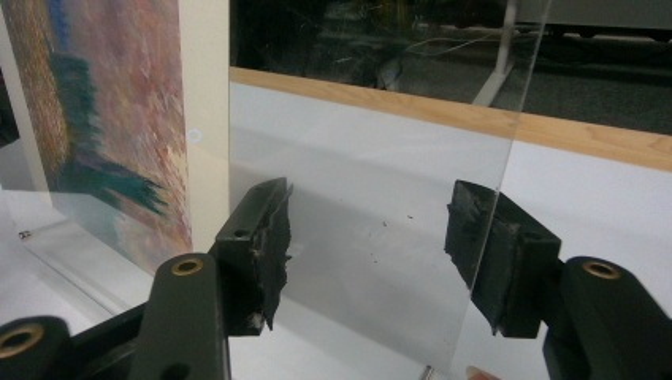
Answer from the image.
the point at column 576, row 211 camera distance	25.9 centimeters
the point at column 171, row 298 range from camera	6.1 centimeters
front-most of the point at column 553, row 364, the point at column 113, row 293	the point at column 553, row 364
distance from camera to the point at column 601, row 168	28.5 centimeters
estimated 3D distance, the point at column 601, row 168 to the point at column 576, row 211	5.9 centimeters
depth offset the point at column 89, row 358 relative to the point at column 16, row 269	-23.6 centimeters
